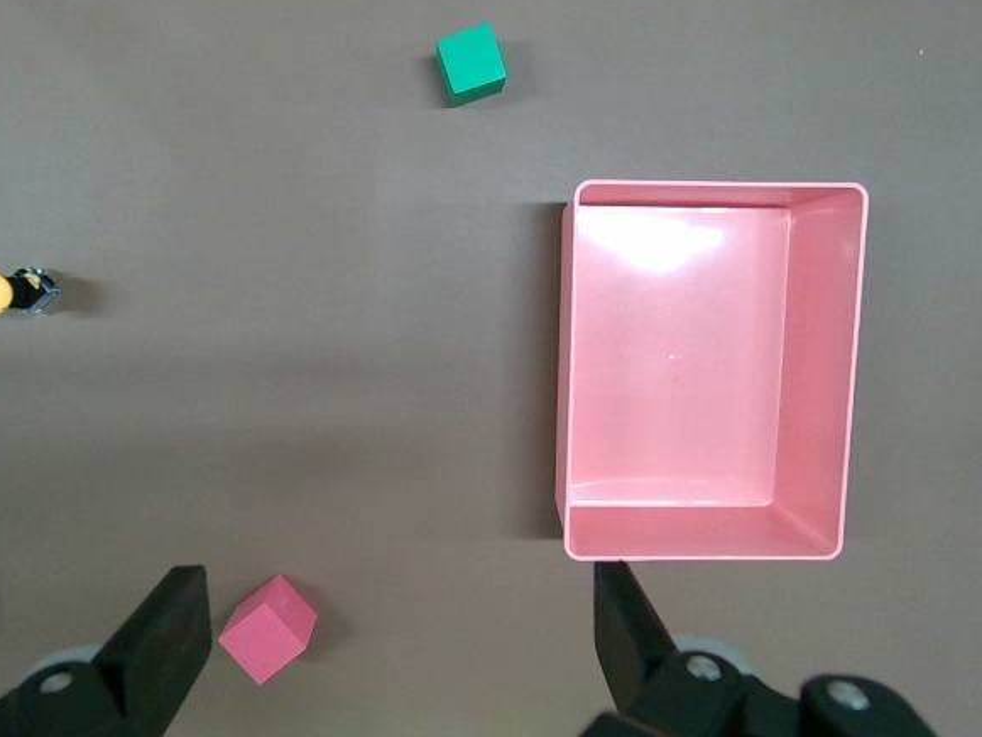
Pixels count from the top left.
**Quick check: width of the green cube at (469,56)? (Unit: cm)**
Approximately 5.4 cm.

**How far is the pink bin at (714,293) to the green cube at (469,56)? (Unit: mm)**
Approximately 322 mm.

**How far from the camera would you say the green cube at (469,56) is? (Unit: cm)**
Approximately 57.0 cm.

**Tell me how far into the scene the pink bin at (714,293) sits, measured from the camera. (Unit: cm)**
Approximately 63.6 cm.

